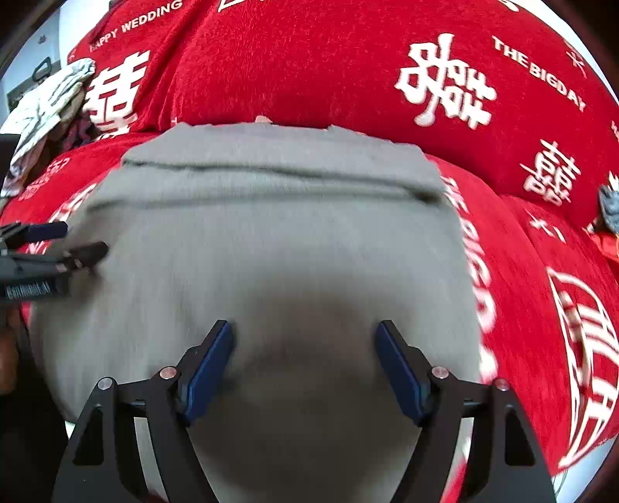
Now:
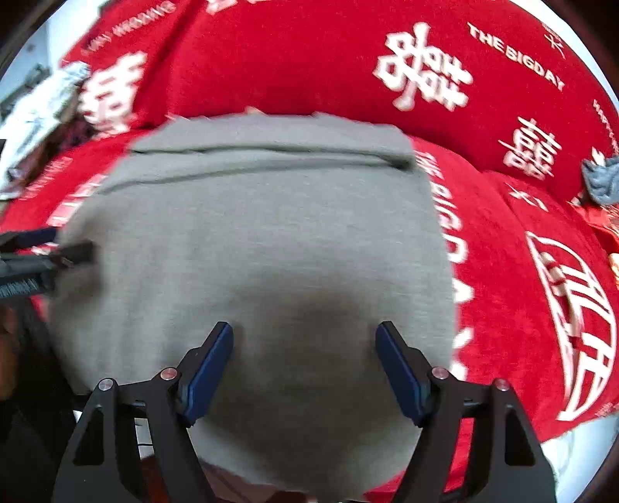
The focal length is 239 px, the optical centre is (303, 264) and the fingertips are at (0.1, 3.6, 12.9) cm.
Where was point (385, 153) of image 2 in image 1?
[409, 183]
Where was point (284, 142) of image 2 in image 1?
[296, 165]
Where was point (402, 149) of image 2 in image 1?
[427, 179]
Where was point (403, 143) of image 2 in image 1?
[429, 171]
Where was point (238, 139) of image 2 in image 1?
[241, 157]
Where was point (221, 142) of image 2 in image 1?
[223, 160]
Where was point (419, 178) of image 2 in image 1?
[445, 212]
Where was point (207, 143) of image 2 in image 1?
[207, 159]
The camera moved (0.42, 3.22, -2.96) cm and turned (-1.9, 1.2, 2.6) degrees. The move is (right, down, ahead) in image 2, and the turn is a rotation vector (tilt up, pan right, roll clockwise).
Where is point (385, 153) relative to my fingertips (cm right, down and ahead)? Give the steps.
Match in image 1: (409, 183)
Lens distortion: too large to triangulate
Depth by eye ≈ 21.3 cm
Right of the camera ≈ 8.2 cm
Down from the camera ≈ -11.2 cm
From the fingertips = (right, down, depth) − fingertips = (8.2, -11.2, 21.3) − (0.1, 3.6, 12.9) = (8.1, -14.8, 8.4) cm
Would the fingertips close on that exact spot? no
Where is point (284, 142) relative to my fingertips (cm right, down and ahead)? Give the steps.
Match in image 1: (296, 165)
Lens distortion: too large to triangulate
Depth by eye ≈ 21.7 cm
Right of the camera ≈ -1.9 cm
Down from the camera ≈ -12.2 cm
From the fingertips = (right, down, depth) − fingertips = (-1.9, -12.2, 21.7) − (0.1, 3.6, 12.9) = (-2.0, -15.8, 8.8) cm
Would the fingertips close on that exact spot? no
